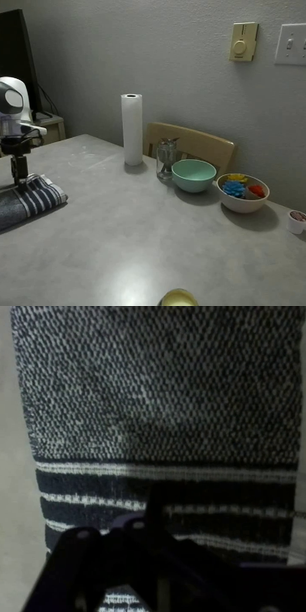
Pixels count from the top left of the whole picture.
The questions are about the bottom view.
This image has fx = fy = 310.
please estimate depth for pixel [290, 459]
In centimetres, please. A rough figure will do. 14
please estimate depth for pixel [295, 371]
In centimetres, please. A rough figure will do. 14
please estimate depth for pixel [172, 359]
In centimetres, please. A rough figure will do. 15
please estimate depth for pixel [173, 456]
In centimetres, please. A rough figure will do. 16
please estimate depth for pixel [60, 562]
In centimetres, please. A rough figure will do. 10
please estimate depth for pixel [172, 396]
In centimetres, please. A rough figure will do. 16
